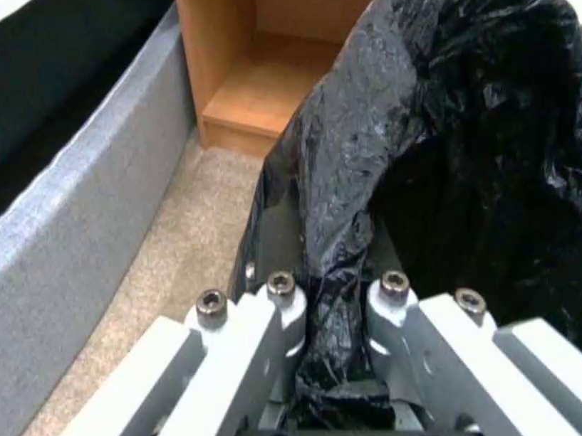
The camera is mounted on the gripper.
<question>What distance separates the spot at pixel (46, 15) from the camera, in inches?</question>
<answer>Estimated at 16.0in.</answer>
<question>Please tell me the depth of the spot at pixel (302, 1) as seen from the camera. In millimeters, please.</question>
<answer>Estimated at 812mm.</answer>
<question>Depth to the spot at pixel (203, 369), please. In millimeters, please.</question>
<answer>Roughly 70mm from the viewpoint.</answer>
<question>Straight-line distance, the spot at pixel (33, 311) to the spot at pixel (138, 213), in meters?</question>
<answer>Somewhere around 0.194m.</answer>
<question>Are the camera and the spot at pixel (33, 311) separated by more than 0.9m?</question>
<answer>No</answer>
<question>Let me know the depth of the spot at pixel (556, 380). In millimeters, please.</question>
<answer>I'd estimate 68mm.</answer>
